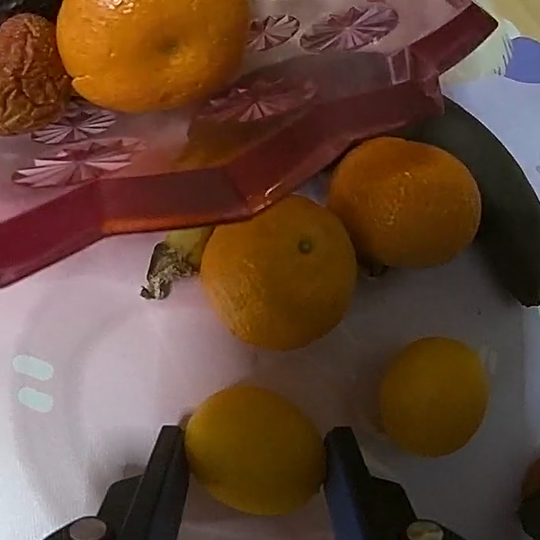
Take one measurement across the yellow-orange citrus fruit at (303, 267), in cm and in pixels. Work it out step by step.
Physical size ≈ 3.8 cm
Opposite edges: (214, 306), (352, 246)
Apparent size = √((352 − 214)² + (306 − 246)²) = 150 px
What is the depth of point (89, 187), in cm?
6.9
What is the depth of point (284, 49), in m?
0.122
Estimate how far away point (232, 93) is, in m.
0.109
